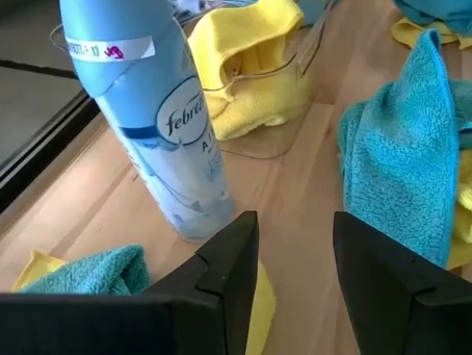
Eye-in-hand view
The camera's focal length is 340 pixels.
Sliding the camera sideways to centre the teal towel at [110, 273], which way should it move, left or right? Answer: Left
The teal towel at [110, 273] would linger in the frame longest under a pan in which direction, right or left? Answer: Left
